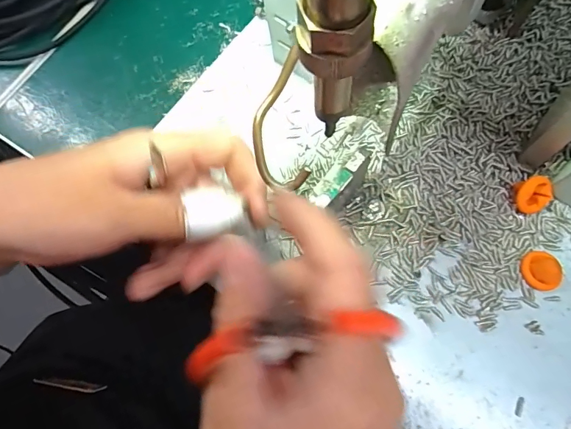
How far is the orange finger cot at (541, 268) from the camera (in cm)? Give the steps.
Edge pixels: (519, 270), (562, 270)
Real span ≈ 2.2 cm
Apparent span = 562 − 519 = 43 px
Focal length ≈ 410 px
Distance = focal length × real span ÷ apparent span = 410 × 2.2 ÷ 43 = 21.0 cm
